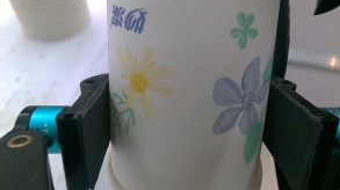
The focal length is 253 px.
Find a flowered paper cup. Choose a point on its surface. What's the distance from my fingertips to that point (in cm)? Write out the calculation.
Where the fingertips would meet: at (184, 105), depth ≈ 11.4 cm
Flowered paper cup: at (189, 84), depth ≈ 6.1 cm
Ahead = object depth - fingertip depth = 6.1 - 11.4 = -5.3 cm
Right of the fingertips ≈ -0.3 cm
Down from the fingertips ≈ -0.9 cm
Total distance = √(ahead² + right² + down²) = √((-5.3)² + (-0.3)² + (-0.9)²) = 5.4 cm
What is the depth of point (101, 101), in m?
0.075
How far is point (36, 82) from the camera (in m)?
0.216
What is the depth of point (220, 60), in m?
0.060
